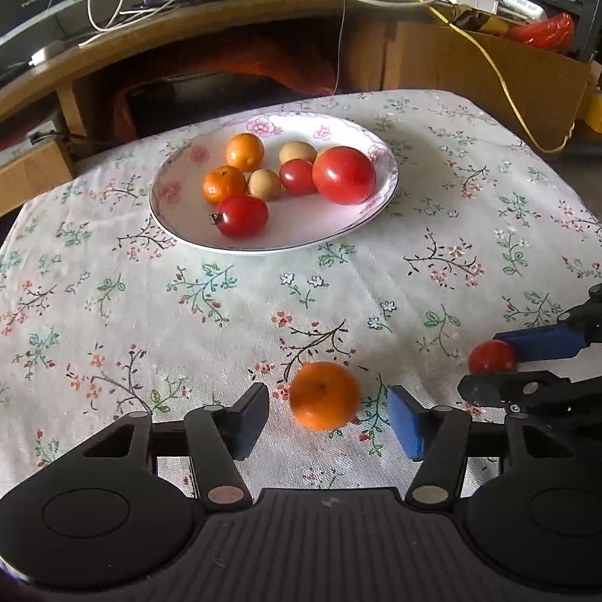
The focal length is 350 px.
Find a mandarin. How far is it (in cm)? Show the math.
Location: (325, 395)
Endpoints: (288, 396), (361, 396)
Apparent size = 361 - 288 = 73 px
Physical size ~ 3.1 cm
Depth = focal length * physical size / apparent size = 350 * 3.1 / 73 = 14.9 cm
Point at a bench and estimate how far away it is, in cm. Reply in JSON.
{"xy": [100, 296], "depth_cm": 19.9}
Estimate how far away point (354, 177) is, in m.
0.212
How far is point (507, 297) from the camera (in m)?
0.208
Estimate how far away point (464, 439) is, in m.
0.081
